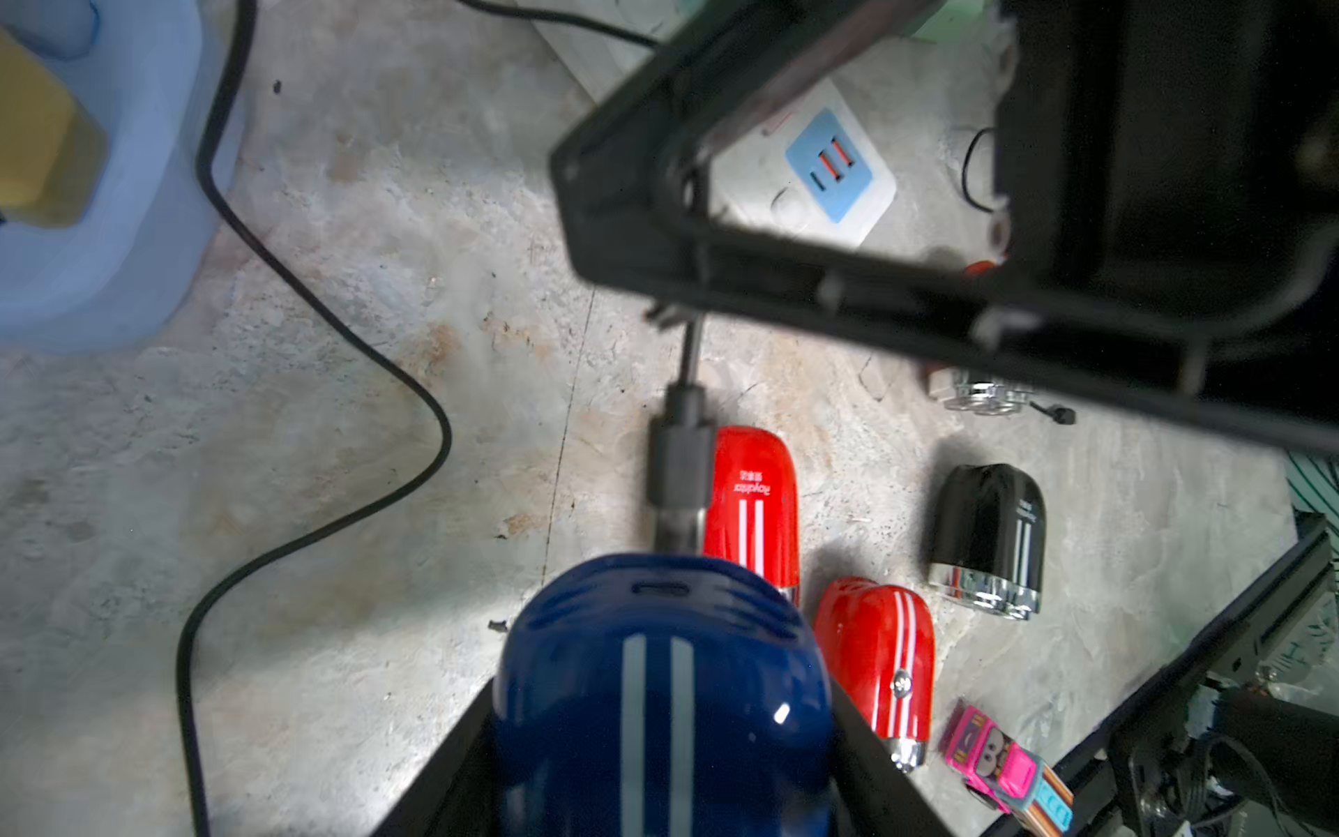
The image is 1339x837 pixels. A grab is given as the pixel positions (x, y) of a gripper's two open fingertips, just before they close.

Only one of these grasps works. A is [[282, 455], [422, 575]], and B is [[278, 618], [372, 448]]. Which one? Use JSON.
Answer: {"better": "A", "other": "slips"}

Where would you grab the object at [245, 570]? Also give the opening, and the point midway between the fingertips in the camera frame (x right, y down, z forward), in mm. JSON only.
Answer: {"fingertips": [[303, 491], [345, 570]], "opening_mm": 25, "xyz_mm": [-101, 30, 141]}

